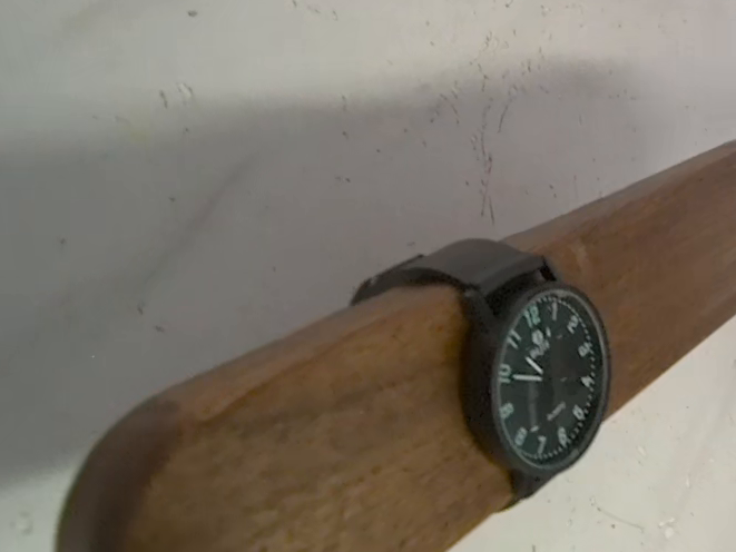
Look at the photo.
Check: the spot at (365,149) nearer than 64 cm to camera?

Yes

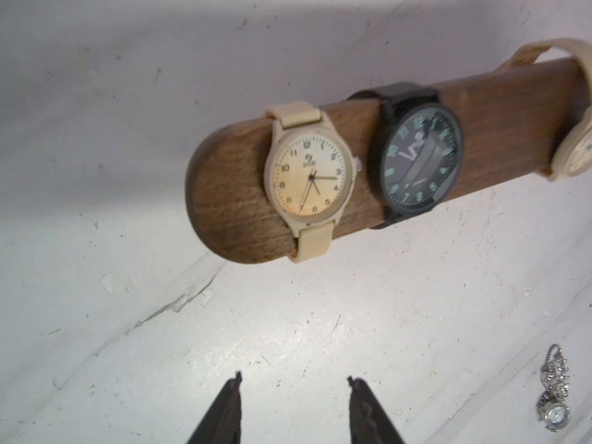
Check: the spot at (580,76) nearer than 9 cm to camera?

No

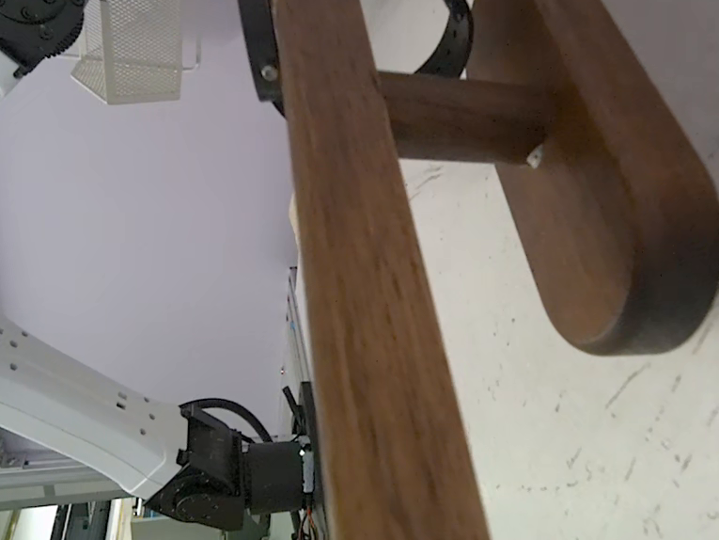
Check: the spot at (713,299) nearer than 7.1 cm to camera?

No

